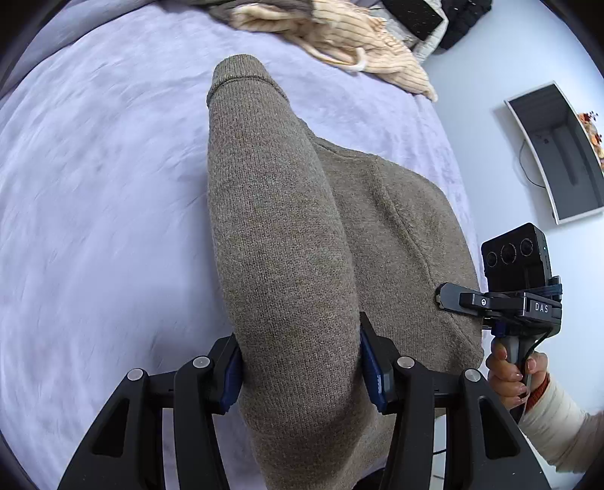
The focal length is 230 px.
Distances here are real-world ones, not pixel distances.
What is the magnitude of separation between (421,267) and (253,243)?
0.14 metres

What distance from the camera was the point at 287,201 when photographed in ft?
0.32

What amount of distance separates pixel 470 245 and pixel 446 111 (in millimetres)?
812

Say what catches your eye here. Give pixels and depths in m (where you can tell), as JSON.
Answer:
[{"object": "lilac bedspread", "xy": [94, 196]}, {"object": "grey-brown knitted sweater", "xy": [287, 233], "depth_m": 0.095}, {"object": "wall screen", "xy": [559, 150]}]

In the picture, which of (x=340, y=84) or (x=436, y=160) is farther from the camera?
(x=436, y=160)

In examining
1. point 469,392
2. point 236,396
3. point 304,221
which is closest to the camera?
point 469,392

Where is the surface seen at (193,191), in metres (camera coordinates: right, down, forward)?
(-0.102, -0.060, 0.194)

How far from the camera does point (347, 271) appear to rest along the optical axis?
0.350 ft

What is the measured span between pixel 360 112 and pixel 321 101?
90mm

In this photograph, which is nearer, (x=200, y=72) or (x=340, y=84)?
(x=200, y=72)

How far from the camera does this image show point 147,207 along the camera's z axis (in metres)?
0.17

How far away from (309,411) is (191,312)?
13.0 centimetres

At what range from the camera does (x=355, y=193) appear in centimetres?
18.1

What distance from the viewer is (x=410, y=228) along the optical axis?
0.18 metres

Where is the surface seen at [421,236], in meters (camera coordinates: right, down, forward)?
(0.099, -0.016, 0.176)

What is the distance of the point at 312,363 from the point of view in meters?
0.08

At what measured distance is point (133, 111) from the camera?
0.16m

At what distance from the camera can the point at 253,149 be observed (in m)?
0.10
